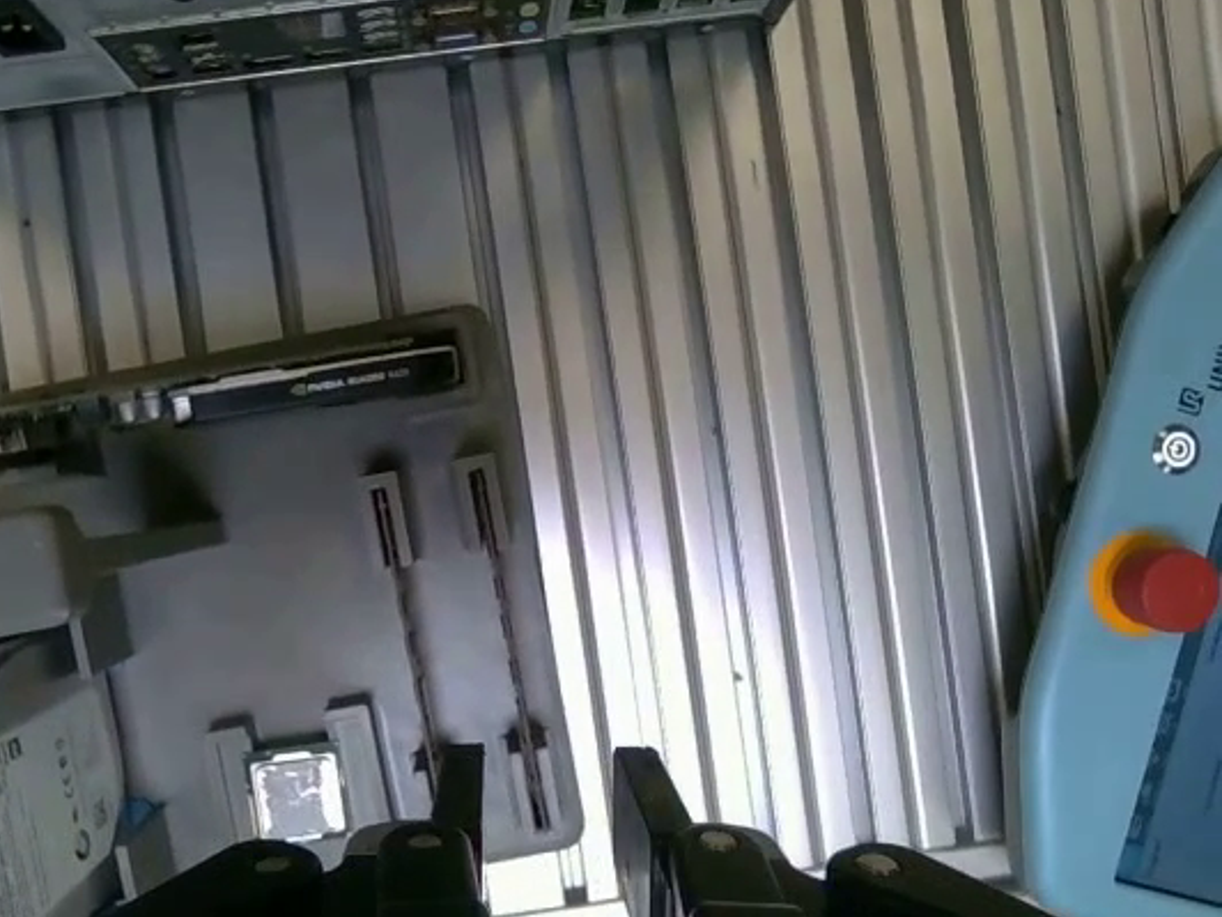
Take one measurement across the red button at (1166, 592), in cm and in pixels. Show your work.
Physical size ≈ 2.8 cm
Opposite edges: (1166, 545), (1166, 630)
Apparent size = 630 − 545 = 85 px
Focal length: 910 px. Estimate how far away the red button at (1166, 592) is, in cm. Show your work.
Depth = focal length × physical size ÷ apparent size = 910 × 2.8 ÷ 85 = 30.0 cm
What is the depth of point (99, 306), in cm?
35.4
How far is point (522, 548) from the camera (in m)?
0.355
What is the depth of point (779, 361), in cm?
35.8
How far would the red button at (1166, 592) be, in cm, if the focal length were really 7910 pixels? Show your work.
Depth = focal length × physical size ÷ apparent size = 7910 × 2.8 ÷ 85 = 260.6 cm
